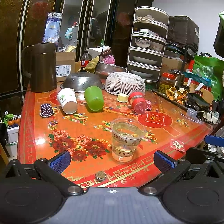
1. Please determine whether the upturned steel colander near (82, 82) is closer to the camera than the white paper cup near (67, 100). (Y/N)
N
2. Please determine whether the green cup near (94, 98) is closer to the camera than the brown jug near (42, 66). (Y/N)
Y
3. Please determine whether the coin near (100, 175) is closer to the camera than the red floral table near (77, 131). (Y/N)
Y
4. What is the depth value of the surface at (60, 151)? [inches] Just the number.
10.5
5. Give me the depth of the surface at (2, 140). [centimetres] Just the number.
72.3
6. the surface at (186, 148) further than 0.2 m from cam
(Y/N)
Y
